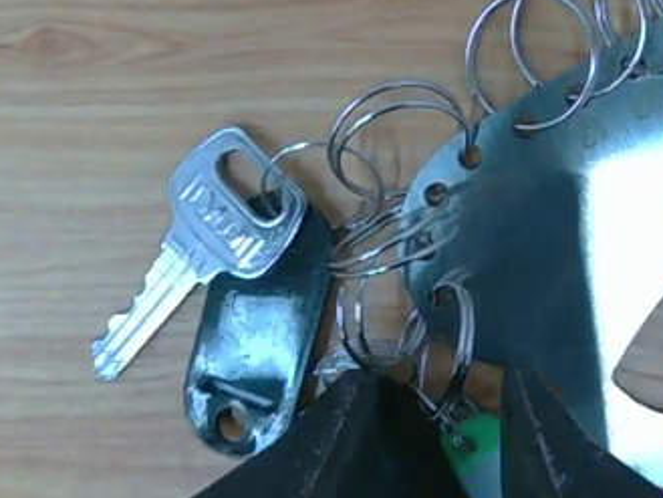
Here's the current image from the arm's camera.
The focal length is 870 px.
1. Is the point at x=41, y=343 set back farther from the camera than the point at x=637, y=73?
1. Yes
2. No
1
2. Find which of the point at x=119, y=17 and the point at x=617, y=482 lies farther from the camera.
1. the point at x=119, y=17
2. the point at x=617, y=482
1
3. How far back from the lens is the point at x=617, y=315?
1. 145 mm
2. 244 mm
1
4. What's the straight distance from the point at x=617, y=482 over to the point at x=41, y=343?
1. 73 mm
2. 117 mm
2
